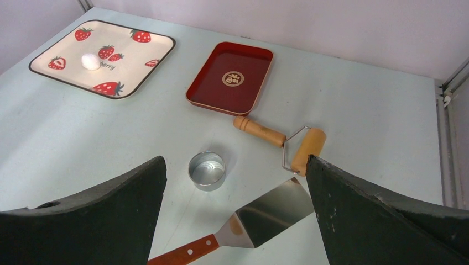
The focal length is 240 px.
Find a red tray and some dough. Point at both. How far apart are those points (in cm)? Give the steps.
Red tray: at (223, 91), depth ≈ 58.8 cm
Dough: at (90, 59), depth ≈ 63.1 cm
Offset in the image plane ≈ 37.2 cm
Depth offset = 63.1 − 58.8 = 4.3 cm
Distance = √(offset in the image plane² + depth offset²) = √(37.2² + 4.3²) = 37.4 cm
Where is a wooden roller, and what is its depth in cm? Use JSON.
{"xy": [311, 146], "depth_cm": 45.5}
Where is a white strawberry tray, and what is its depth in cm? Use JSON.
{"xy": [131, 49], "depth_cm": 69.8}
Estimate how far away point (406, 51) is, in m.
0.579
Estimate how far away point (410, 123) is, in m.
0.513
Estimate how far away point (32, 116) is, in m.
0.573
